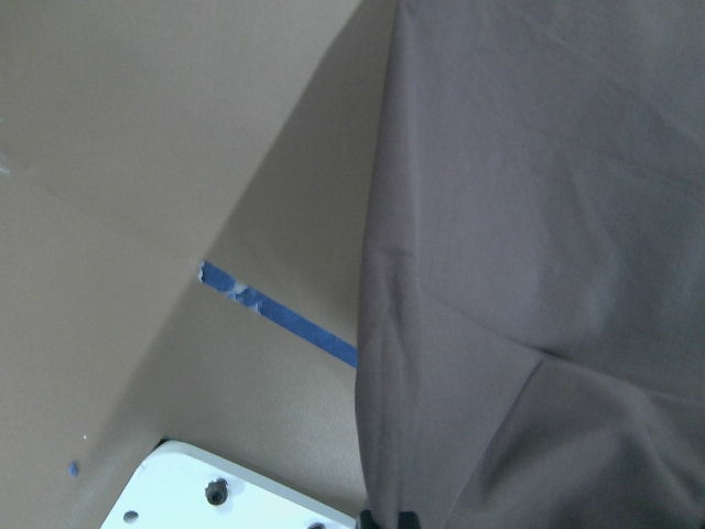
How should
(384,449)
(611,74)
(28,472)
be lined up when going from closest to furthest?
(384,449)
(28,472)
(611,74)

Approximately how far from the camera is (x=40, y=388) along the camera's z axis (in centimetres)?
24.7

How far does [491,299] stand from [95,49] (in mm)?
240

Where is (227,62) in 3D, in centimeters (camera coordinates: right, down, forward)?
(-6.2, -10.1, 25.2)

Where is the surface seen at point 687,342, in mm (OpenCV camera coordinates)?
(219, 49, 334)

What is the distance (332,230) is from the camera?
0.27 m

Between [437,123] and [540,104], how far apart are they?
2.53 inches

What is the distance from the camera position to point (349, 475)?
29.1cm

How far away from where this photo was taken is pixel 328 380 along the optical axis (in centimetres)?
28.2

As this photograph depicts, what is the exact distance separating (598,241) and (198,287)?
0.773ft

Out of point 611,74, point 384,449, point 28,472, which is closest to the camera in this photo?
point 384,449

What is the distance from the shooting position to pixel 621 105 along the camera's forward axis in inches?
12.05

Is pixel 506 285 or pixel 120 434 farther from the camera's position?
pixel 506 285

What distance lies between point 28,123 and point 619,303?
339mm

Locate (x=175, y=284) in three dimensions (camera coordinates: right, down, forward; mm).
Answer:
(-89, 9, 257)

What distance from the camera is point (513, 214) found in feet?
0.97

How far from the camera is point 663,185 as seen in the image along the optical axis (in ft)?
1.05

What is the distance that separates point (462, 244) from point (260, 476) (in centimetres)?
16.9

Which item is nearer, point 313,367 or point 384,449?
point 384,449

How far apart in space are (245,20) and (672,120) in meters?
0.26

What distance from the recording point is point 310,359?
0.28m

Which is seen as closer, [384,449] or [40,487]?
[384,449]

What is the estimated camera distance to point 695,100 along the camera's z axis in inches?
12.55
